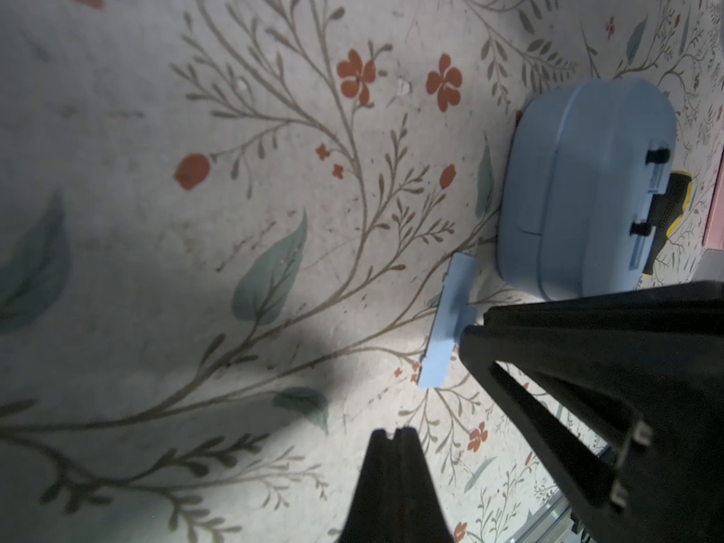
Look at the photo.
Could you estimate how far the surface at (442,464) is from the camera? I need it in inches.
6.0
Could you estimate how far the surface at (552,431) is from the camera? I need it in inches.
3.6
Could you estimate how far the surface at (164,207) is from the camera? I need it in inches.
2.8
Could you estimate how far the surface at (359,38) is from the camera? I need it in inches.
3.3
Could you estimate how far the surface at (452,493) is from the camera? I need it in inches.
6.5
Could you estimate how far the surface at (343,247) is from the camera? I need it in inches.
3.8
